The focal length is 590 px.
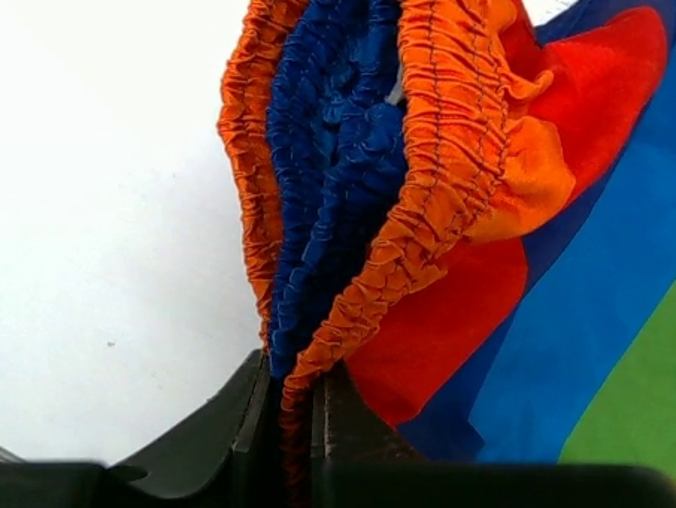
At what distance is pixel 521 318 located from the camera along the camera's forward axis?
33.3 centimetres

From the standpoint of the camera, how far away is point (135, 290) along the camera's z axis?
39.3 centimetres

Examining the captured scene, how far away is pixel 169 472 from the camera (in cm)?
7.2

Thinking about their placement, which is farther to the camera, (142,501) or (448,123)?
(448,123)

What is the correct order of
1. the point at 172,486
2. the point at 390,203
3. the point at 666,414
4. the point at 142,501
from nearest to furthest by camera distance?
1. the point at 142,501
2. the point at 172,486
3. the point at 390,203
4. the point at 666,414

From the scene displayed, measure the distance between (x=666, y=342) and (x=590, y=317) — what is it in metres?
0.04

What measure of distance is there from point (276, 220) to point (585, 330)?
24.9cm

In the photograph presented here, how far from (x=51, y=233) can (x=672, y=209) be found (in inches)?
15.02

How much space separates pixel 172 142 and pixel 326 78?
0.817ft

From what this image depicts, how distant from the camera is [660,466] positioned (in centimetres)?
33.4

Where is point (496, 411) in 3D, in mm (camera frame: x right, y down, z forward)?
(94, 93, 343)

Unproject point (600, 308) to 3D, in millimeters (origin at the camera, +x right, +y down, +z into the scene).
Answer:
(145, 30, 325)

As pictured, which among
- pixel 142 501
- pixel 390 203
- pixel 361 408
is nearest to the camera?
pixel 142 501

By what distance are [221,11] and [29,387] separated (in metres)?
0.31

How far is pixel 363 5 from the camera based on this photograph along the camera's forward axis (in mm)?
138

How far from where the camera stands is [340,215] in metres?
0.13

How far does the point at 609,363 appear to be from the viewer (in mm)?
330

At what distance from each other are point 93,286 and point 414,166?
0.34m

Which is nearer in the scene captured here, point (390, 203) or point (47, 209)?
point (390, 203)

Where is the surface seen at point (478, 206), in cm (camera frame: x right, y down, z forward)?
(2.8, -0.9, 12.0)

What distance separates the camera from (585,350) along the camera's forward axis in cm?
33.2

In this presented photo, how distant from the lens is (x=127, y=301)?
39.6 centimetres

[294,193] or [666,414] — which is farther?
[666,414]
